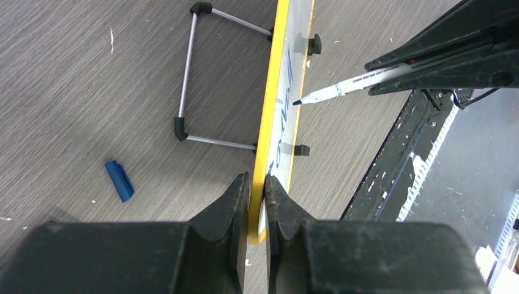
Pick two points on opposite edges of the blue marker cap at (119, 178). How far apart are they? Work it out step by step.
Physical size ≈ 4.1 cm
Edge pixels: (111, 161), (129, 198)
Size in pixels = sqrt((129 - 111)^2 + (198 - 161)^2) = 41 px
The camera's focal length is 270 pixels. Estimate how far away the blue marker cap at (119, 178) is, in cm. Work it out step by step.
Distance = focal length * physical size / size in pixels = 270 * 4.1 / 41 = 27.0 cm
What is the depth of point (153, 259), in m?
0.032
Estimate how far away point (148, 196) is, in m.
0.281
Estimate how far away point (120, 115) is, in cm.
26.6
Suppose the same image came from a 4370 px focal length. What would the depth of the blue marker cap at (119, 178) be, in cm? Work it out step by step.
Distance = focal length * physical size / size in pixels = 4370 * 4.1 / 41 = 437.0 cm
